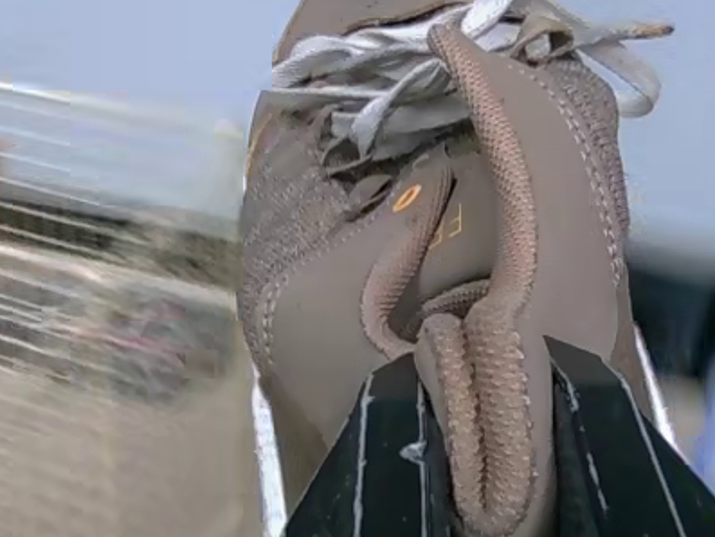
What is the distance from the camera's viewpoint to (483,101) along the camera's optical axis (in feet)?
0.328

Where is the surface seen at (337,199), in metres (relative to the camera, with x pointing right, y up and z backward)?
(-0.004, 0.012, -0.128)

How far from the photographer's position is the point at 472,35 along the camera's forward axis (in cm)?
12.8

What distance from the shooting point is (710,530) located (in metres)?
0.059

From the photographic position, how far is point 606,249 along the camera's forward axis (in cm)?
10.4

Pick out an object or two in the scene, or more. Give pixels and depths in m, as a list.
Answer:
- tan sneaker (379, 222): 0.115 m

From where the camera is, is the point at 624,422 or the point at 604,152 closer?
the point at 624,422

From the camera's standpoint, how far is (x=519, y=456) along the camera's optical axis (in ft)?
0.221

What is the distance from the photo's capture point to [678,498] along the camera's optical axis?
0.060 m

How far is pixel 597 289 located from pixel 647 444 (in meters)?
0.036

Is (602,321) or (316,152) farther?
(316,152)

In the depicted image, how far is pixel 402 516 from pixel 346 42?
11.4 cm

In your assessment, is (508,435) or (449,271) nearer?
(508,435)

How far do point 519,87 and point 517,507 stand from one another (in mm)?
65

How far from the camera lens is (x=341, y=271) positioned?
11.1 centimetres

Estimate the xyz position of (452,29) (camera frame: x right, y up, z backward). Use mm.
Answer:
(15, 37, -110)

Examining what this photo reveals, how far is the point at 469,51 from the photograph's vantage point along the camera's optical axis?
0.347 ft

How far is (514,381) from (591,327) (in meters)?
0.025
